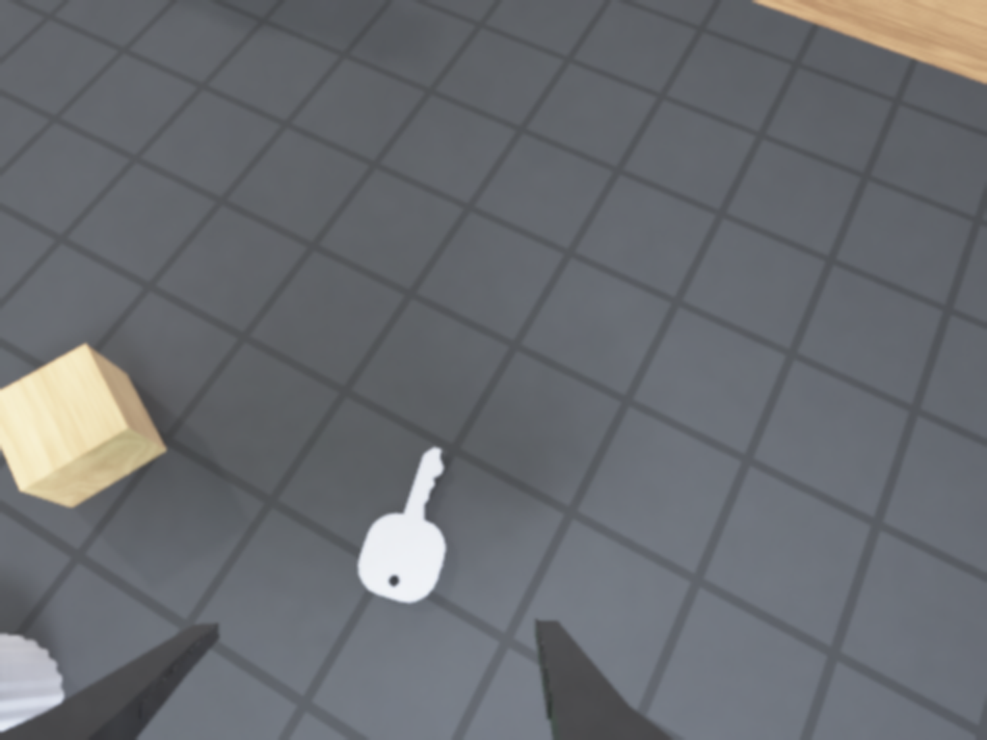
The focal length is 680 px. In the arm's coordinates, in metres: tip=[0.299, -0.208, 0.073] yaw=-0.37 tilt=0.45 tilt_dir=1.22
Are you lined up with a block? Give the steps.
Block: at (74, 428)
Where the gripper would land: (405, 632)
Offset right in the image ≈ -0.099 m
Offset up in the image ≈ 0.058 m
Image right, in the arm's axes = (cos(yaw), sin(yaw)) = (cos(-0.37), sin(-0.37)) = (0.932, -0.362)
Image up, in the arm's axes = (-sin(yaw), cos(yaw)) = (0.362, 0.932)
Move = offset right * image right + offset up * image up = -0.099 * (0.932, -0.362) + 0.058 * (0.362, 0.932) = (-0.071, 0.090) m
Goal = tip + move = (0.299, -0.208) + (-0.071, 0.090) = (0.228, -0.118) m
Distance to move = sqrt((-0.071)^2 + 0.090^2) = 0.115 m
Lined up (within 0.02 m)? 0.115 >= 0.02, so no
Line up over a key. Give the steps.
Key: at (405, 544)
Where the gripper would land: (405, 632)
Offset right in the image ≈ 0.000 m
Offset up in the image ≈ 0.026 m
Image right, in the arm's axes = (cos(yaw), sin(yaw)) = (cos(-0.37), sin(-0.37)) = (0.932, -0.362)
Image up, in the arm's axes = (-sin(yaw), cos(yaw)) = (0.362, 0.932)
Move = offset right * image right + offset up * image up = 0.000 * (0.932, -0.362) + 0.026 * (0.362, 0.932) = (0.009, 0.024) m
Goal = tip + move = (0.299, -0.208) + (0.009, 0.024) = (0.308, -0.184) m
Distance to move = sqrt(0.009^2 + 0.024^2) = 0.026 m
Lined up before the move (within 0.02 m)? 0.026 >= 0.02, so no
